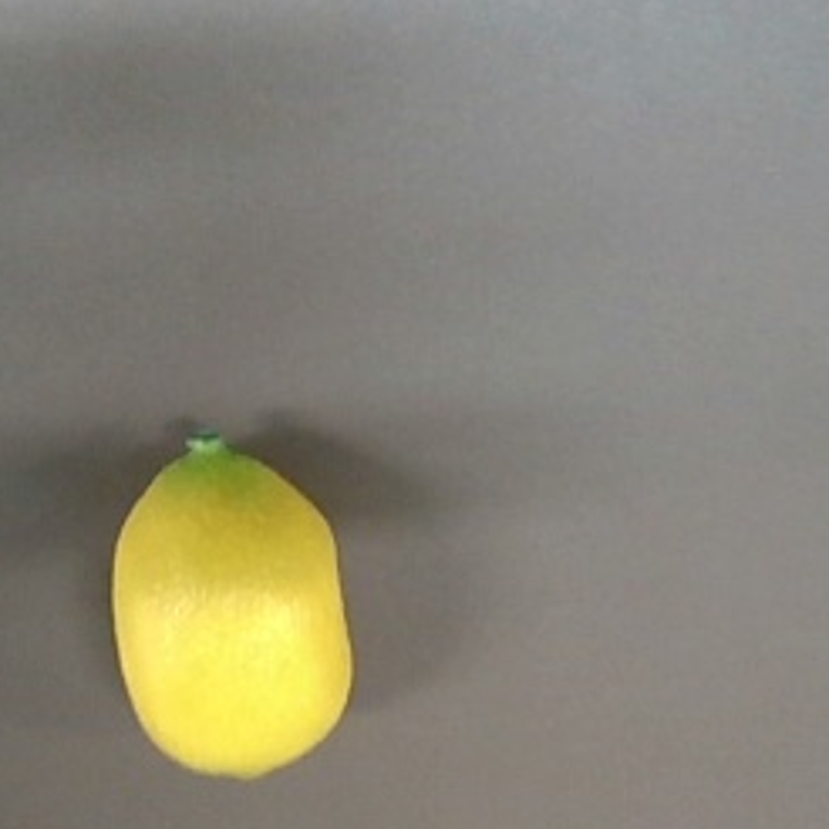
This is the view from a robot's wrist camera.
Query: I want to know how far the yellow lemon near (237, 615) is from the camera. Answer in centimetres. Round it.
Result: About 31 centimetres
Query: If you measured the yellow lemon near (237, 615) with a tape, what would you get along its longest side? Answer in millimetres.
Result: About 89 millimetres
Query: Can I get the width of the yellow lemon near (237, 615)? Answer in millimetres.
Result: About 57 millimetres
